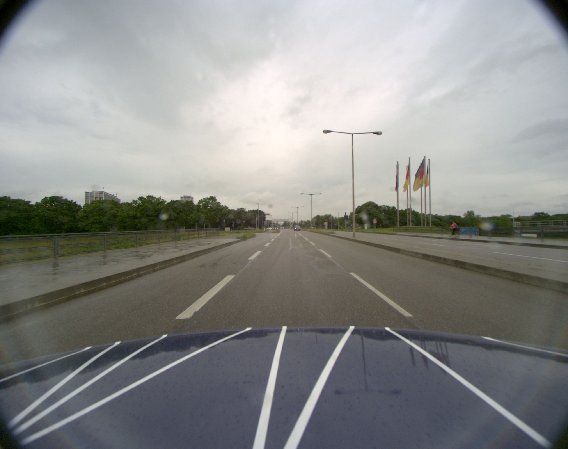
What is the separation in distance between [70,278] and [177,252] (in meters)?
5.63

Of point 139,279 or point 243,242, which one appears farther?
point 243,242

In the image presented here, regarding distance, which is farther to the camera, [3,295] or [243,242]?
[243,242]

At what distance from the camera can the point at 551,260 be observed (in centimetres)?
878

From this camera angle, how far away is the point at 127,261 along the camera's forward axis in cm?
890

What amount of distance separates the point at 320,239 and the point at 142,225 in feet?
186

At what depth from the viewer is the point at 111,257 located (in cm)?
964

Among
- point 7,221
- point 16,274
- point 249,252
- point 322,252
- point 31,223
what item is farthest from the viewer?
point 31,223

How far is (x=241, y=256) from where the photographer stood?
1123cm

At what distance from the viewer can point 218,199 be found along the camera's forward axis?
56290 mm

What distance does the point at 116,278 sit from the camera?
19.8 ft

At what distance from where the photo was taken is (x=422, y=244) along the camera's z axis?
1590cm

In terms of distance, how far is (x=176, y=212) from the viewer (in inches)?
2277

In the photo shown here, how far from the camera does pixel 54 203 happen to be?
58.8 meters

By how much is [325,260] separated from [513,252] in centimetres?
1119

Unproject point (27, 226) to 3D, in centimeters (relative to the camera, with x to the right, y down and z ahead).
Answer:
(-7374, -16, 5714)

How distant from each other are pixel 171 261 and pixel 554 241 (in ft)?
91.6

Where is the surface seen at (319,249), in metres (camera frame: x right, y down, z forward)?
(2.29, 1.49, 13.32)

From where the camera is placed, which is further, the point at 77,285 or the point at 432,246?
the point at 432,246

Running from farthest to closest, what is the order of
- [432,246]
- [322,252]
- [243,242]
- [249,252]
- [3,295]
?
[243,242]
[432,246]
[249,252]
[322,252]
[3,295]

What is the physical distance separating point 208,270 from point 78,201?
8158 cm

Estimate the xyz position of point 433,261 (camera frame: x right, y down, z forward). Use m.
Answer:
(5.53, 1.28, 7.45)

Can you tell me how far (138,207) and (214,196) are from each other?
2365 centimetres
